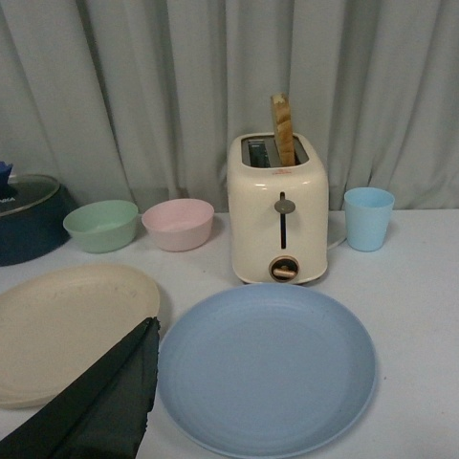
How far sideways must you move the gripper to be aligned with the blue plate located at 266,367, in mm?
11 mm left.
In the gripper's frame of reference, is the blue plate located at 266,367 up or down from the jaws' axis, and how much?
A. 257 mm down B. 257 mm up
A
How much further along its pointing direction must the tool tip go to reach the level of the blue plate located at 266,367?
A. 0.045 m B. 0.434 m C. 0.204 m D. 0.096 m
C
